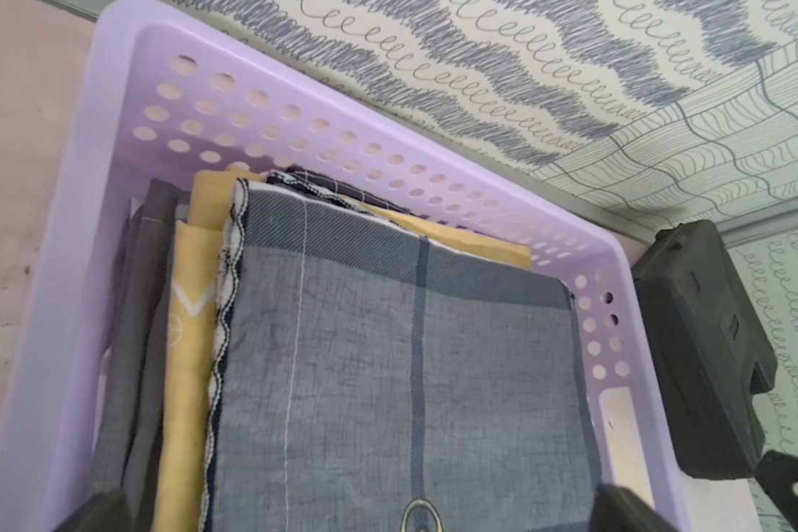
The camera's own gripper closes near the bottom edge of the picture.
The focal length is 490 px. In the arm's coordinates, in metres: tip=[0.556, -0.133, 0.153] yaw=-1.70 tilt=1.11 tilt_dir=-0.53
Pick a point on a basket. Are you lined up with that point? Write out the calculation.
Basket: pixel (188, 104)
Where the gripper would land if lowered straight down: (216, 522)
Error right in the picture ≈ -0.032 m
Error up in the picture ≈ 0.133 m
Picture right, in the arm's axes = (cos(yaw), sin(yaw)) = (cos(-1.70), sin(-1.70)) = (-0.129, -0.992)
Picture up, in the arm's axes = (-sin(yaw), cos(yaw)) = (0.992, -0.129)
Move = error right × picture right + error up × picture up = -0.032 × (-0.129, -0.992) + 0.133 × (0.992, -0.129) = (0.136, 0.015) m
Target = tip + move = (0.556, -0.133) + (0.136, 0.015) = (0.692, -0.118) m
Length of the move = √(0.136² + 0.015²) = 0.137 m
Lined up (within 0.02 m)? 0.137 ≥ 0.02, so no
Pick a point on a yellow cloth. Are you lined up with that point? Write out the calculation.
Yellow cloth: pixel (197, 244)
Where the gripper would land if lowered straight down: (216, 522)
Error right in the picture ≈ -0.018 m
Error up in the picture ≈ 0.083 m
Picture right, in the arm's axes = (cos(yaw), sin(yaw)) = (cos(-1.70), sin(-1.70)) = (-0.129, -0.992)
Picture up, in the arm's axes = (-sin(yaw), cos(yaw)) = (0.992, -0.129)
Move = error right × picture right + error up × picture up = -0.018 × (-0.129, -0.992) + 0.083 × (0.992, -0.129) = (0.085, 0.007) m
Target = tip + move = (0.556, -0.133) + (0.085, 0.007) = (0.641, -0.126) m
Length of the move = √(0.085² + 0.007²) = 0.085 m
Lined up (within 0.02 m)? 0.085 ≥ 0.02, so no
